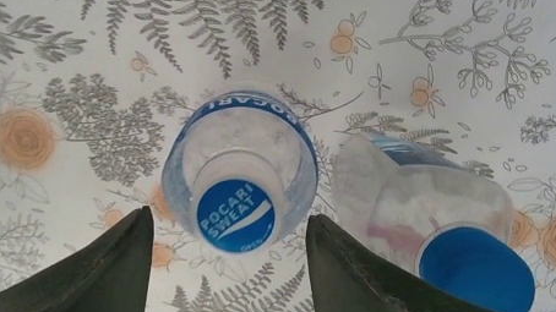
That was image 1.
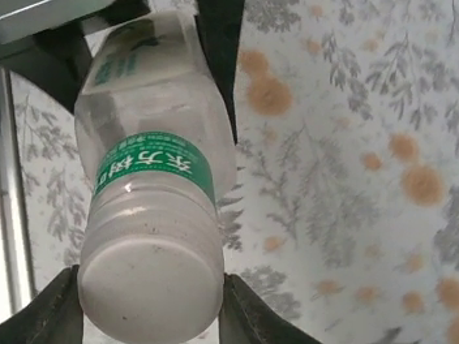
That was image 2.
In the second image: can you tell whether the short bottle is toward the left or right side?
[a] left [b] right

[a]

